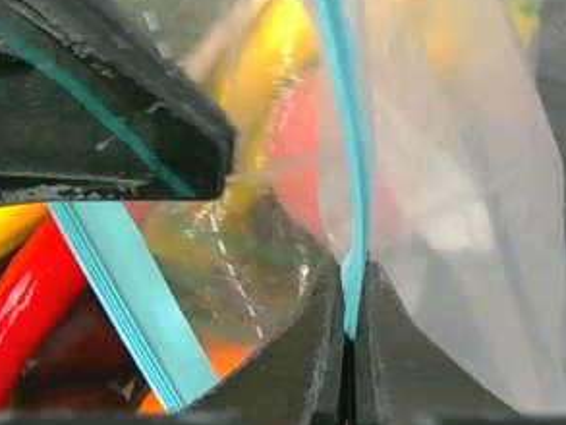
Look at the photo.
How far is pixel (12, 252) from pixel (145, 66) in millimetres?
226mm.
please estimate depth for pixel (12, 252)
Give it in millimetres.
322mm.
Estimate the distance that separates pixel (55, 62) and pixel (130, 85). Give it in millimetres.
11mm.
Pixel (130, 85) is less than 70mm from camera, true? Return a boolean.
False
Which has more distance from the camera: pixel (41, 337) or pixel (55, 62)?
Pixel (41, 337).
